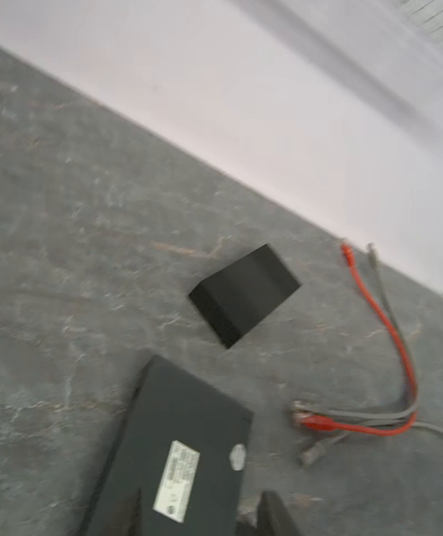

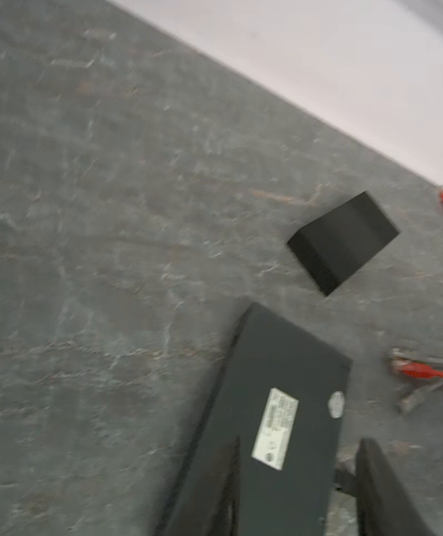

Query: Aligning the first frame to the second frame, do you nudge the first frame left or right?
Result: right
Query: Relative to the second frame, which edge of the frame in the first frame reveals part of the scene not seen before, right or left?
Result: right
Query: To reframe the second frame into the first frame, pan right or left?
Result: right
